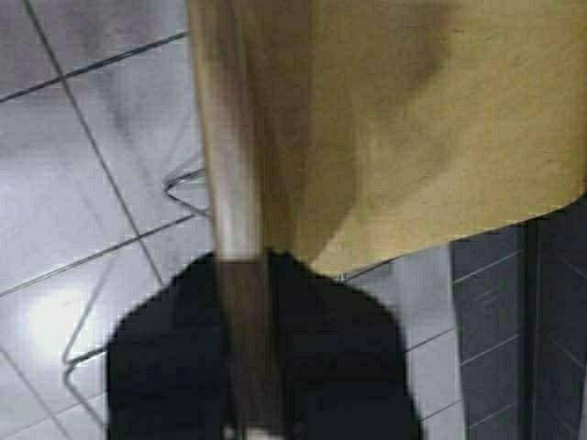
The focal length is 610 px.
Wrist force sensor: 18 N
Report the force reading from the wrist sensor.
18 N
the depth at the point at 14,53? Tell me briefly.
Estimated at 77.9 cm.
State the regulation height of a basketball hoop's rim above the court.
10 feet (about 3.05 m)
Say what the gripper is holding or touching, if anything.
Unclear, possibly a long narrow bar
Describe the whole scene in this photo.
A flat yellowish-tan panel fills the upper right, above pale grey tiles with dark grout lines. A long narrow bar runs down the view in front of a dark, blurry shape at the bottom, and thin bent metal rods show on the left. Darker tiles are visible at the right edge.
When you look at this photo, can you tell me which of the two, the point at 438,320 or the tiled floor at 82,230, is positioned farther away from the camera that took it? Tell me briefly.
The point at 438,320, I'd say.
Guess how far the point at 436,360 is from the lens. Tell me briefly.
Roughly 131.7 cm.
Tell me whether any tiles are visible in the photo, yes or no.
Yes, there are tiles in view.
